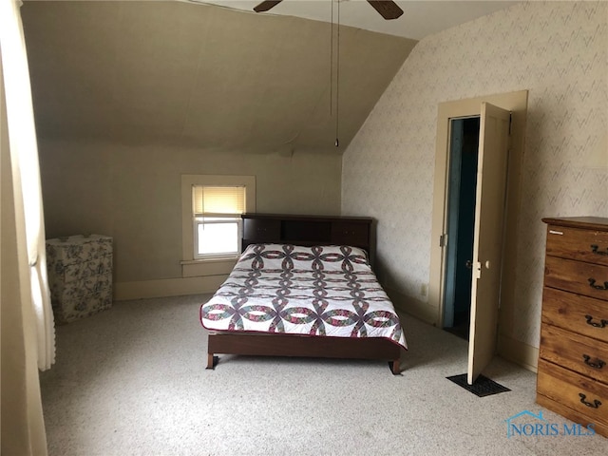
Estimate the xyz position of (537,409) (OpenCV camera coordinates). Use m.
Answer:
(1.39, 1.09, 2.67)

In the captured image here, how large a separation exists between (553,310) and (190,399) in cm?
223

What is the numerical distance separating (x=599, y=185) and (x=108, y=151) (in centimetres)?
426

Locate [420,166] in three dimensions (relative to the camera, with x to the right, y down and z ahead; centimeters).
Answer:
(109, -58, 420)

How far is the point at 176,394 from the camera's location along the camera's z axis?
2.80 meters

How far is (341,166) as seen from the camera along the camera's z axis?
222 inches

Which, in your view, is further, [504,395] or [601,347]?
[504,395]

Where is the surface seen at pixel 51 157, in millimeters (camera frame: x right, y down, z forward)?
(-2454, -689, 4340)

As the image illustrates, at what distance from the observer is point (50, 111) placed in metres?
4.04

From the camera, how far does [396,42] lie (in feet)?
13.7

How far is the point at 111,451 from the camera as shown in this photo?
7.30ft

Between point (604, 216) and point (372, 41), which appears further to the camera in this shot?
point (372, 41)

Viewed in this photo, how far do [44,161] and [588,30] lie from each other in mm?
4595

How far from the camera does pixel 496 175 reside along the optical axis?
3.03 meters

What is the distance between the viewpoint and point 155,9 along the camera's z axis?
3.35 metres

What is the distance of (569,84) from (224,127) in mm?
3154

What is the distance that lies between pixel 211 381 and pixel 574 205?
8.72ft

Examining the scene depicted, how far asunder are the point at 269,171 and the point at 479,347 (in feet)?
10.4

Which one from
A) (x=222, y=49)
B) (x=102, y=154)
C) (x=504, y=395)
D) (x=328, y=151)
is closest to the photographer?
(x=504, y=395)

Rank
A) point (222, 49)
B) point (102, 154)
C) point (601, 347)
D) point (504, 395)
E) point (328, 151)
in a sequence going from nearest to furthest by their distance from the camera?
point (601, 347), point (504, 395), point (222, 49), point (102, 154), point (328, 151)

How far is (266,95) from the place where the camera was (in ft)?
14.6

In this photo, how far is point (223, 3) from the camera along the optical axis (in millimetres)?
3371

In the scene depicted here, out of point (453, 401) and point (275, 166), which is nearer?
point (453, 401)
